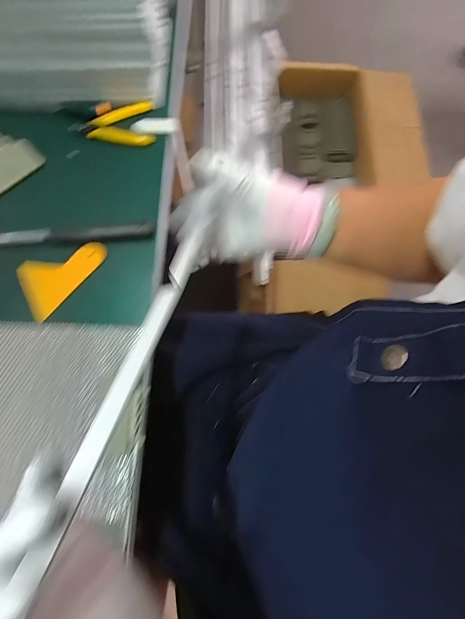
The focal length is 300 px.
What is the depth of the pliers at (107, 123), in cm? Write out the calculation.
Edges: (70, 128), (156, 139)
Actual size across the view ≈ 13.4 cm
Size in pixels = √((156 - 70)² + (139 - 128)²) = 87 px
Depth = focal length × actual size / size in pixels = 300 × 13.4 / 87 = 46.2 cm
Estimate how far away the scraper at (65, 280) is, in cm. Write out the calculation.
Edges: (32, 317), (104, 245)
Actual size across the view ≈ 13.4 cm
Size in pixels = √((104 - 32)² + (317 - 245)²) = 102 px
Depth = focal length × actual size / size in pixels = 300 × 13.4 / 102 = 39.4 cm
